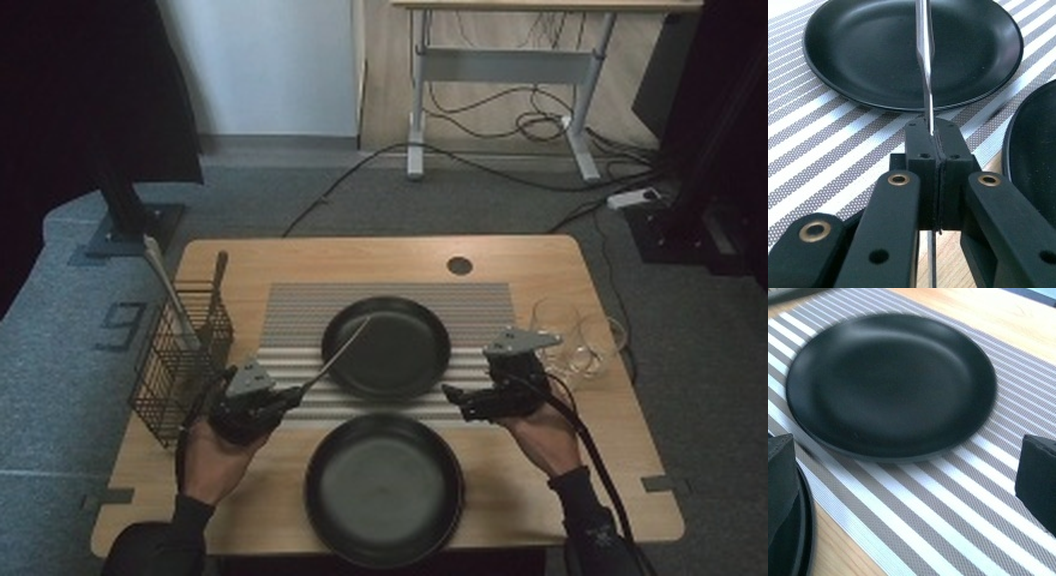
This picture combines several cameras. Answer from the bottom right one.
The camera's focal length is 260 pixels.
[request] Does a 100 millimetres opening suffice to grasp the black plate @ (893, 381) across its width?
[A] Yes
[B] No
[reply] B
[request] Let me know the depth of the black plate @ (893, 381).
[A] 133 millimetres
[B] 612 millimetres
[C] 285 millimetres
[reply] C
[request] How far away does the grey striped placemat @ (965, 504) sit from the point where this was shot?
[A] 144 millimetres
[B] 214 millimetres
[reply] B
